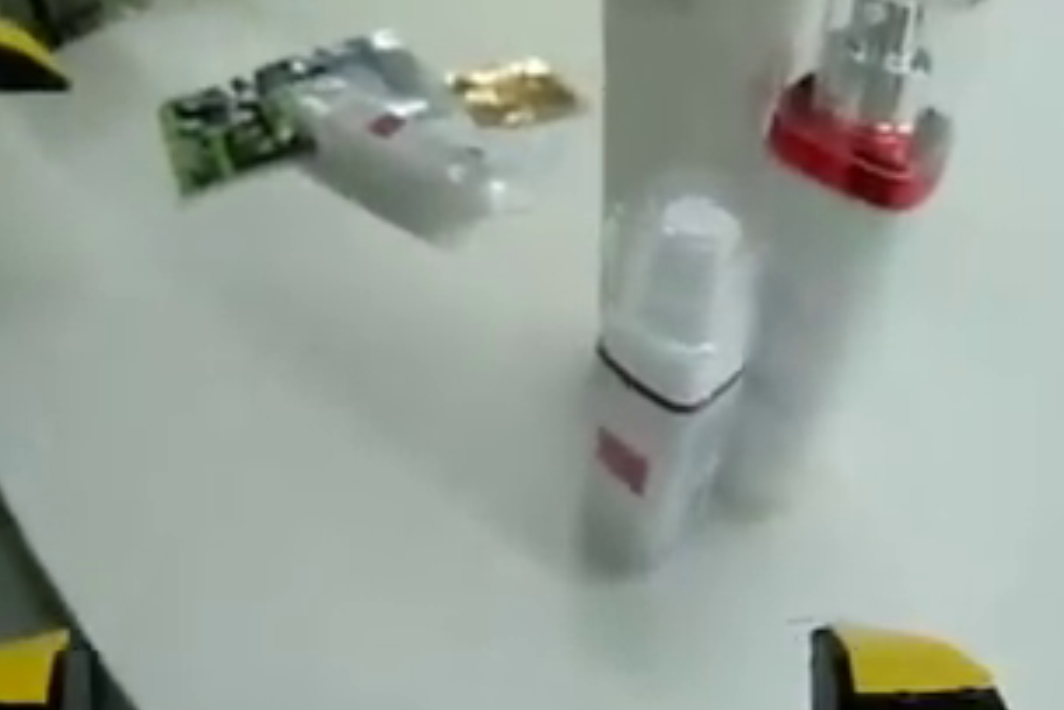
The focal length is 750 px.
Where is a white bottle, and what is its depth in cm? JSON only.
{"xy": [684, 278], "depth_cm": 13.7}
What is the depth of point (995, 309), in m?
0.264
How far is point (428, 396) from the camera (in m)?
0.264
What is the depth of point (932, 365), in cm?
24.9
